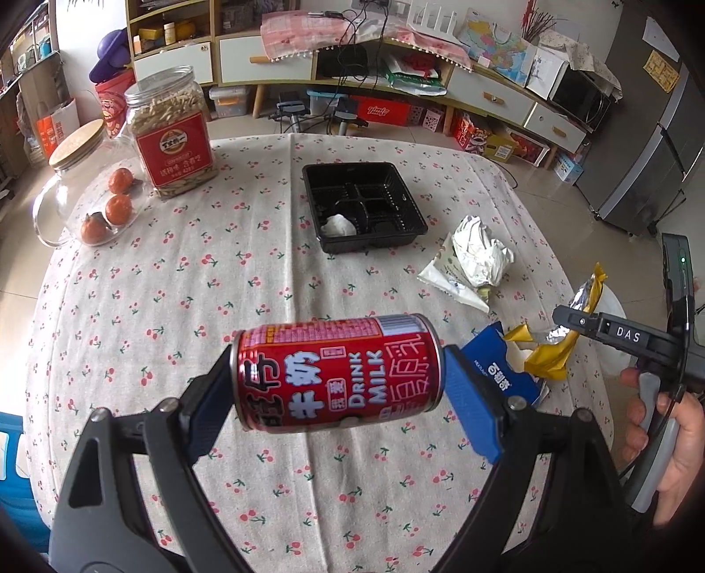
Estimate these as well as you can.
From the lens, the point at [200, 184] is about 11.8in away.
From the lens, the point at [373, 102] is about 38.8in away.
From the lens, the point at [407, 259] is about 11.1in away.
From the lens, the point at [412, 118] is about 43.2in away.
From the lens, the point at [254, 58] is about 28.7in away.
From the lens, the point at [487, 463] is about 6.9in away.
